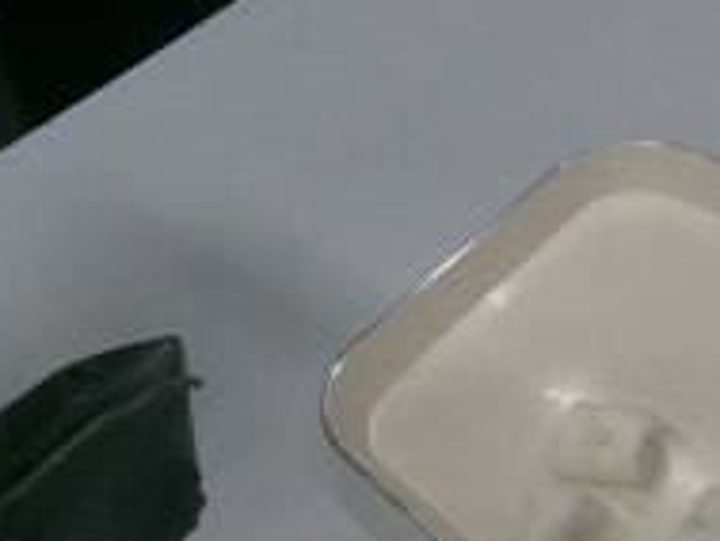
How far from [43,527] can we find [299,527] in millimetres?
183

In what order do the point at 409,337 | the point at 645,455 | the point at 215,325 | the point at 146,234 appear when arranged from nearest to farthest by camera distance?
the point at 645,455 → the point at 409,337 → the point at 215,325 → the point at 146,234

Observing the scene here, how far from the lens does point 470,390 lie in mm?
251

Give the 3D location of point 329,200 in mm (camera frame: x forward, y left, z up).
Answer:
(352, 11, 29)

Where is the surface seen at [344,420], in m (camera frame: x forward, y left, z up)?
(0.249, 0.004, -0.045)

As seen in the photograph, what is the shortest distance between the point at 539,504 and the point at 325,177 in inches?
7.61

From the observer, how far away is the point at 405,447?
0.246 metres

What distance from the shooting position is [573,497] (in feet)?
0.683

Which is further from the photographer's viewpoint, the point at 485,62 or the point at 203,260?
the point at 485,62

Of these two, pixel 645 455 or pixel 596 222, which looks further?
pixel 596 222

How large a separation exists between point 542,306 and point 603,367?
1.34 inches

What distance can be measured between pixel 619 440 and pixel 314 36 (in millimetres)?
318

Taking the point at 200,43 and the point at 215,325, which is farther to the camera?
the point at 200,43

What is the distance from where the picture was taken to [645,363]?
232 millimetres

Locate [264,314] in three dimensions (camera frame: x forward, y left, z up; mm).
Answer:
(316, 33, -17)

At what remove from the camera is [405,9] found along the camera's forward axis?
45.1 centimetres

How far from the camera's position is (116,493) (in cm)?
7.6

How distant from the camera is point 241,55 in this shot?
47.7 centimetres

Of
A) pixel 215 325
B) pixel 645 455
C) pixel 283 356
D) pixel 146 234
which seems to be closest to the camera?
pixel 645 455

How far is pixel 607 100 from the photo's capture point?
33.1cm

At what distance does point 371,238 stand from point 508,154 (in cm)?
6.5

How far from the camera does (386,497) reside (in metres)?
0.228

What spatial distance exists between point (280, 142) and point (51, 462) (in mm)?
338
